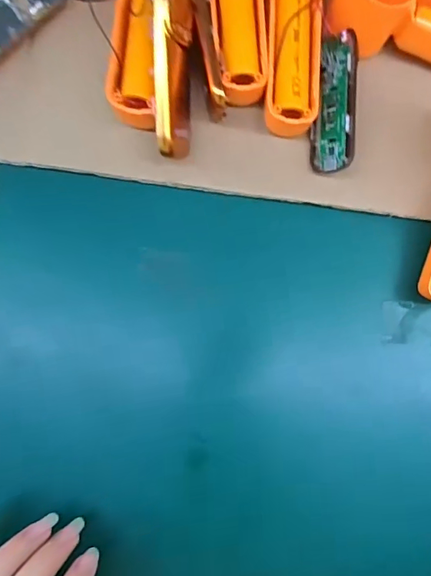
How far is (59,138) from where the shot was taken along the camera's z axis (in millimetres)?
311

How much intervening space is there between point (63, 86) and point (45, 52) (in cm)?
1.9

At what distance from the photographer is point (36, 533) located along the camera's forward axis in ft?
0.760

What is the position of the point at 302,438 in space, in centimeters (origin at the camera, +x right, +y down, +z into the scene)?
(9.6, 16.1, 43.6)

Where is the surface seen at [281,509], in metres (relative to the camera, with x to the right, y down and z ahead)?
(0.070, 0.226, 0.411)

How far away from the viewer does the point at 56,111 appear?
308 millimetres

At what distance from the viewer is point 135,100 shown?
0.879 feet

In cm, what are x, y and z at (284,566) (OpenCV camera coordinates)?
(7.0, 27.2, 38.9)

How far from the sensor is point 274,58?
0.874 ft

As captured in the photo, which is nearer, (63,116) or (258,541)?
(63,116)

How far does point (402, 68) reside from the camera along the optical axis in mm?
290

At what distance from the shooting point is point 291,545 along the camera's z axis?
400 millimetres

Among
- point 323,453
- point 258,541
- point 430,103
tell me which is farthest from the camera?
point 323,453

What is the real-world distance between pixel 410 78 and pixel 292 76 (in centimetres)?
9.0

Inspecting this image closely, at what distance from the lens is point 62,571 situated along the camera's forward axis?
8.89 inches

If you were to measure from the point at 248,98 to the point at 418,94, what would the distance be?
0.121 meters

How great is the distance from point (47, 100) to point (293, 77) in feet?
0.502

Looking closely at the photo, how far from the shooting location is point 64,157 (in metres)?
0.314

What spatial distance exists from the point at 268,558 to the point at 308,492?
75 millimetres

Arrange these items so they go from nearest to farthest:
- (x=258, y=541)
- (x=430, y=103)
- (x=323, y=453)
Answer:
(x=430, y=103) → (x=258, y=541) → (x=323, y=453)

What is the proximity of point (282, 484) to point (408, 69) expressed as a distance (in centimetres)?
37.6
